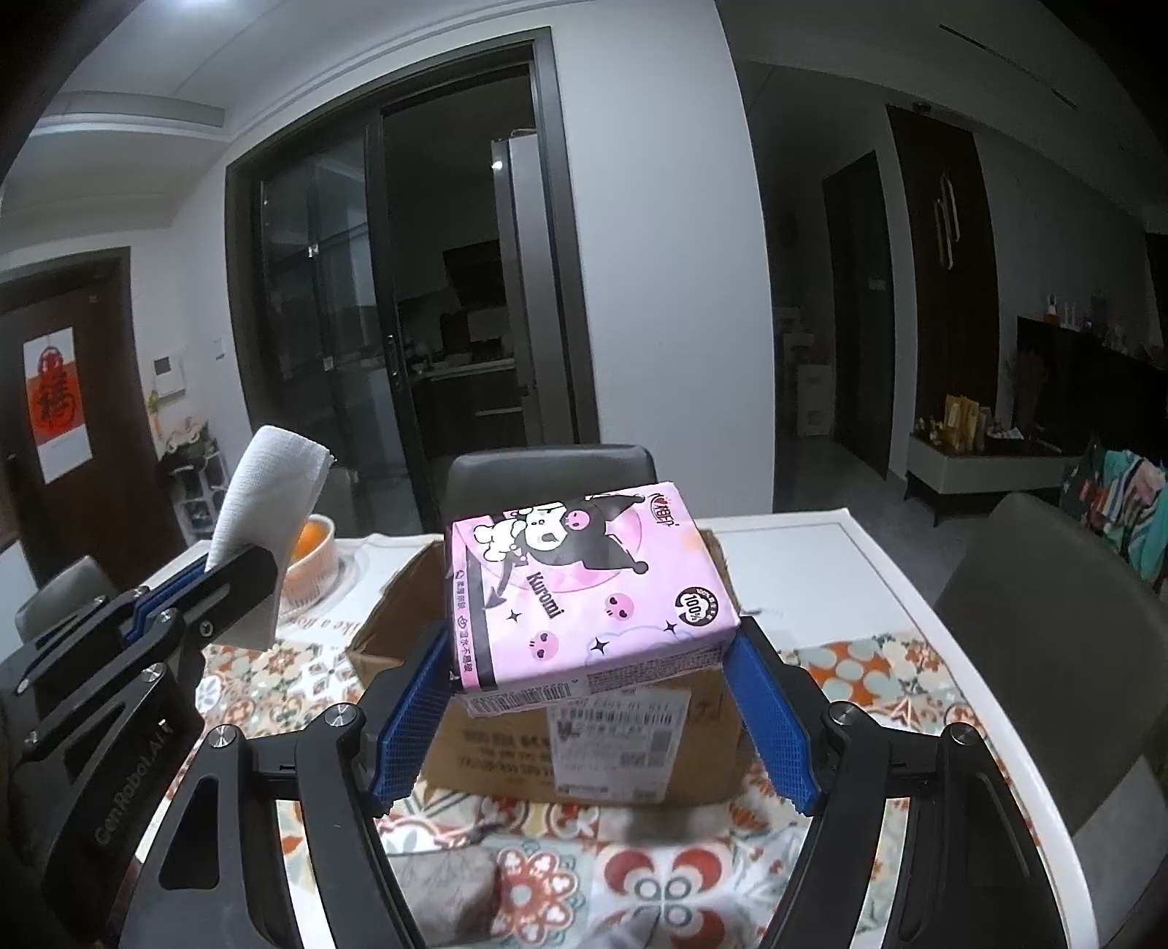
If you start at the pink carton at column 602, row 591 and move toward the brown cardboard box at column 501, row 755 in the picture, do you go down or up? Down.
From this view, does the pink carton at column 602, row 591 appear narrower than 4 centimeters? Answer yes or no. No.
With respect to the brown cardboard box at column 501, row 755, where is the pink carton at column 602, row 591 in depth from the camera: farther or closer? Closer.
